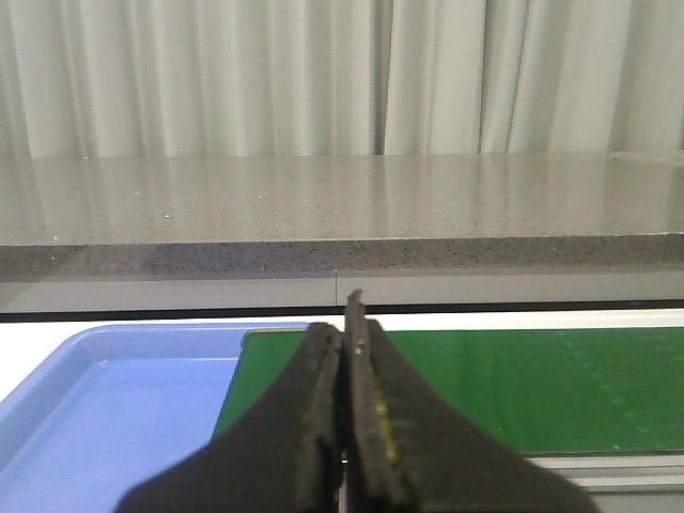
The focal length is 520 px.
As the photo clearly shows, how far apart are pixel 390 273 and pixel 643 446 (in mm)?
342

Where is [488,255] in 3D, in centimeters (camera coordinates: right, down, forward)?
(16.9, 2.7, 60.9)

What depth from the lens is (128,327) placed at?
0.539 metres

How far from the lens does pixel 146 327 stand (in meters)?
0.537

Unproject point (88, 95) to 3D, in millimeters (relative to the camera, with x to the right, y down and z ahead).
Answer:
(-556, -299, 1152)

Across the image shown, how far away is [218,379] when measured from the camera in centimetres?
49.8

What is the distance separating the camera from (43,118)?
1.148 metres

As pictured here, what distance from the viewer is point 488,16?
43.28 inches

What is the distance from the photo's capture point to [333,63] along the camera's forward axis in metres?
1.139

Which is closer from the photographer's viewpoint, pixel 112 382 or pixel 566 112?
pixel 112 382

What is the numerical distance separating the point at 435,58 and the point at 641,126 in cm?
49.7

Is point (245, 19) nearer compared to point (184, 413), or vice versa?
point (184, 413)

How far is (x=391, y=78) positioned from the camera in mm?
1140

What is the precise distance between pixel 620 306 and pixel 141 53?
1016 mm

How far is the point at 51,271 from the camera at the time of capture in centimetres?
60.9

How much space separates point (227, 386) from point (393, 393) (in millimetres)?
434

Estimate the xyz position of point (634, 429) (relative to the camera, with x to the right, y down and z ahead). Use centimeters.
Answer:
(17.7, 11.9, 32.1)

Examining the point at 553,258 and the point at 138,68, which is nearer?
the point at 553,258

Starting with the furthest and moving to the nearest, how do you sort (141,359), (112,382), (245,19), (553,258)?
(245,19), (553,258), (141,359), (112,382)

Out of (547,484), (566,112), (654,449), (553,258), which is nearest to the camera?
(547,484)

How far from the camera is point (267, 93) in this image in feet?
3.837

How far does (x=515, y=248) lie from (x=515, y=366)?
238 mm
